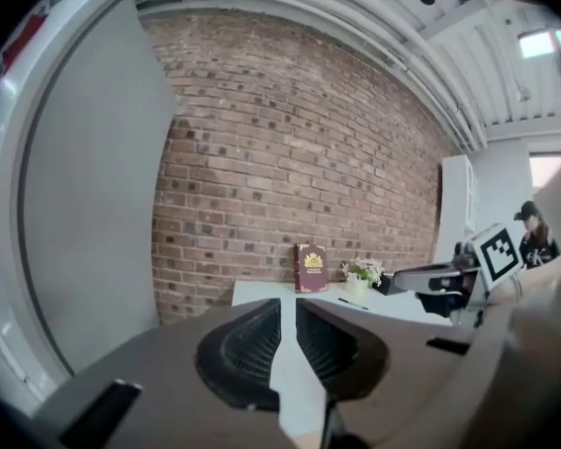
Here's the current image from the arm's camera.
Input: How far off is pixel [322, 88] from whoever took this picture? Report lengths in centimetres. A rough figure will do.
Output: 66cm
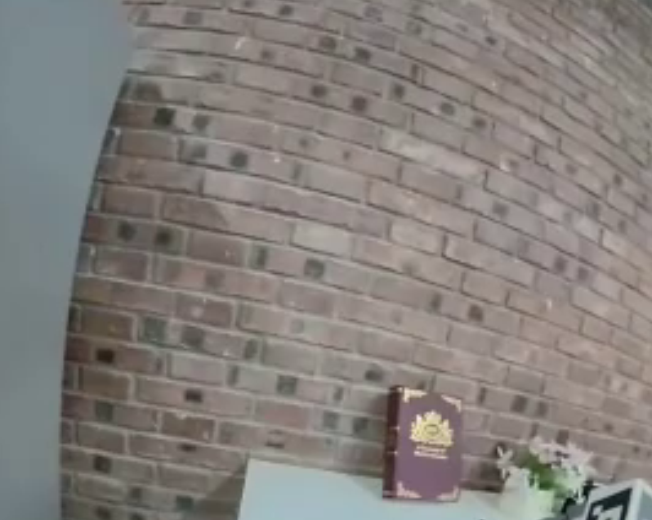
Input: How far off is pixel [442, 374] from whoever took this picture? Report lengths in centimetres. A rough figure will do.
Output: 74cm
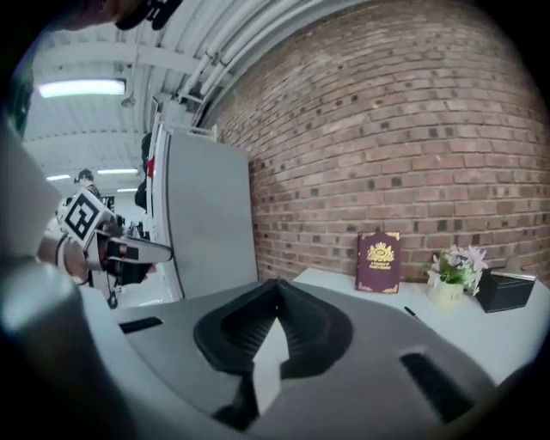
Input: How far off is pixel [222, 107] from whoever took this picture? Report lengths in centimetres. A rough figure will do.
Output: 121cm
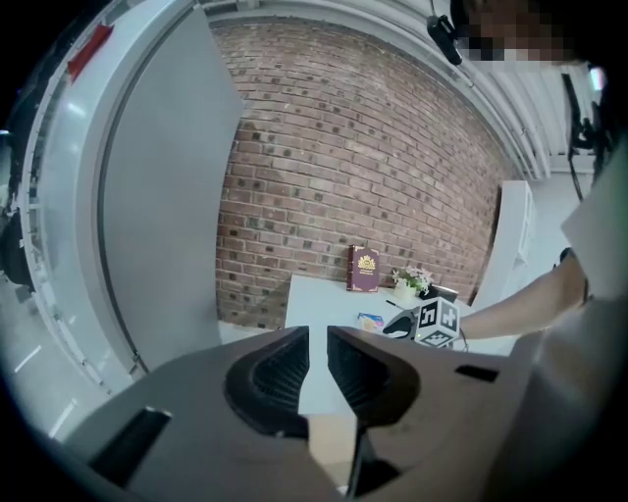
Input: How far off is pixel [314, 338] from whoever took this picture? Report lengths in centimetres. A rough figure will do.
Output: 36cm
